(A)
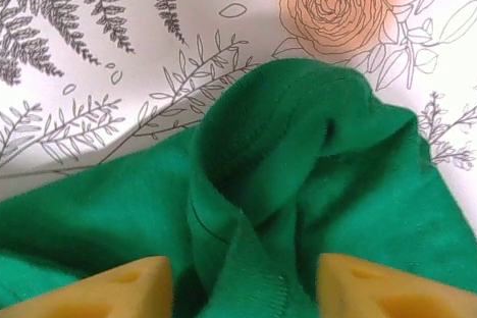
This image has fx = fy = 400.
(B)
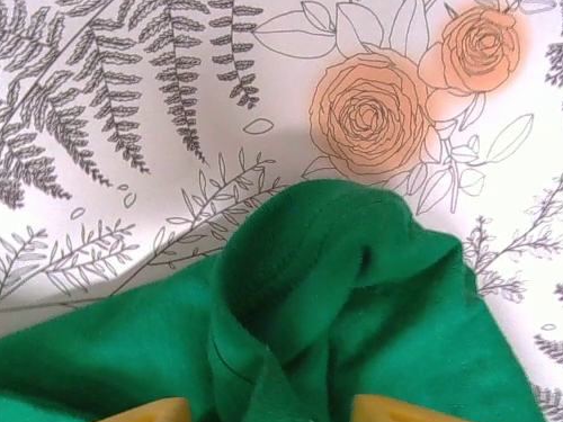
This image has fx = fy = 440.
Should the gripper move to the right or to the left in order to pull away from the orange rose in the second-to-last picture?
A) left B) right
A) left
